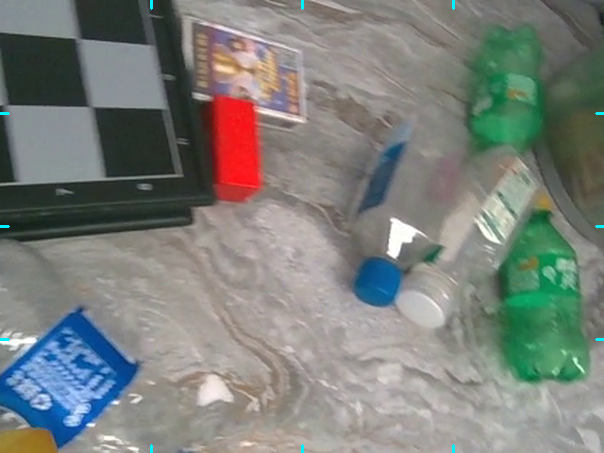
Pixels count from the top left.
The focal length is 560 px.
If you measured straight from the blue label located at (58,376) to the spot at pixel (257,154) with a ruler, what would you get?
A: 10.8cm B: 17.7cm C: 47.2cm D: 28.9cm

B

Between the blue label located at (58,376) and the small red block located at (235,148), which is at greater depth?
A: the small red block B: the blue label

A

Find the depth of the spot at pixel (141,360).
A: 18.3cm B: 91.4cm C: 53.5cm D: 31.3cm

D

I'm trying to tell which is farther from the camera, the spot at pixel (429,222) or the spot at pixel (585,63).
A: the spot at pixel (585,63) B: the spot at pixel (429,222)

A

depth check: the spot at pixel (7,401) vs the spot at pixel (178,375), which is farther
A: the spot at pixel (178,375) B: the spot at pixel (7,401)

A

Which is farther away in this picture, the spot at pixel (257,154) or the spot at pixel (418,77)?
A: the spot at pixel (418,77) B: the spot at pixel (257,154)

A

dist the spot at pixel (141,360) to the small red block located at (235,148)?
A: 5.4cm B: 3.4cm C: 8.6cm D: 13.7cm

D

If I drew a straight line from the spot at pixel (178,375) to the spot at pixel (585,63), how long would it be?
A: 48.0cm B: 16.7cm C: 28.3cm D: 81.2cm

A

